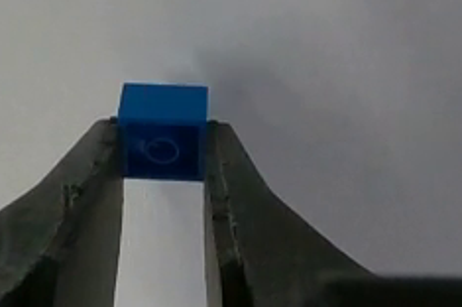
Where along the depth axis is the small blue brick @ (164, 117), counting from the camera? (Unit: inches) A rough figure will do.
=> About 5 inches
